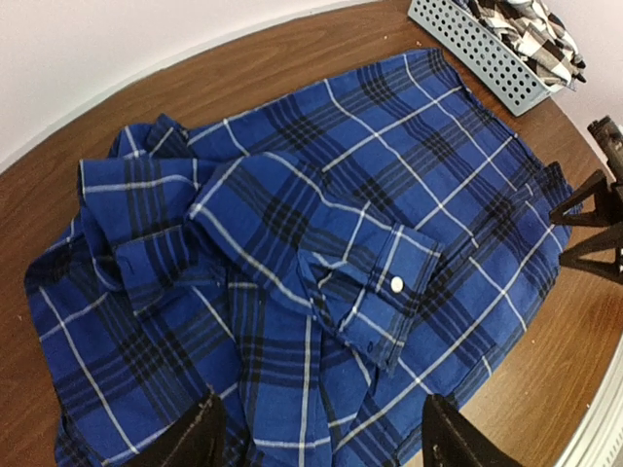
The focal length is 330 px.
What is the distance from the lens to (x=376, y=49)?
0.423m

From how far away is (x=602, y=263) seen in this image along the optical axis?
0.226 meters

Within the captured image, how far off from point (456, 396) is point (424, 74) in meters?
0.408

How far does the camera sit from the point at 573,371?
1.021ft

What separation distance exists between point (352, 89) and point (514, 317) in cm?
31.4

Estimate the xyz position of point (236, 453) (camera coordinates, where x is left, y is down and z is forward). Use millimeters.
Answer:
(68, 170, 222)

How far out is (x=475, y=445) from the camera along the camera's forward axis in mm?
61

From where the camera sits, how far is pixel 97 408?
0.673 ft

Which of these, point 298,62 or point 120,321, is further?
point 298,62

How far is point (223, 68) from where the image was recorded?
0.362m

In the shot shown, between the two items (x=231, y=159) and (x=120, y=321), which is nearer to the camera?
(x=120, y=321)

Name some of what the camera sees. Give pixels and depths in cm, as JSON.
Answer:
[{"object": "buttoned cuff", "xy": [384, 293], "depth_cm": 27.9}, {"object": "grey slotted plastic basket", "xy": [477, 44], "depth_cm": 40.3}]

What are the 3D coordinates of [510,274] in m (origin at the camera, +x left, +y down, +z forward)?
(-0.200, 0.033, 0.303)

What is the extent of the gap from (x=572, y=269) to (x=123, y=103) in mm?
623

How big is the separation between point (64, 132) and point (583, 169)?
0.785 meters

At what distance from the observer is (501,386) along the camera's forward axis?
0.291m

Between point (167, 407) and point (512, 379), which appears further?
point (512, 379)

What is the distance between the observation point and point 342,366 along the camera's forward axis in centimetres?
24.4
